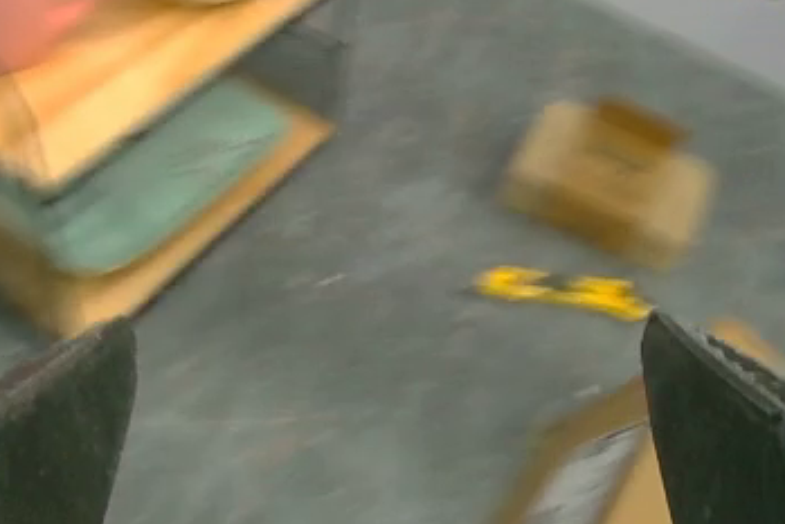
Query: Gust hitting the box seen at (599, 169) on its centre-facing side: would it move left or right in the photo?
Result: Right.
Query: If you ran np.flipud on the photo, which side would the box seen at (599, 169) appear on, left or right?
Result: Right.
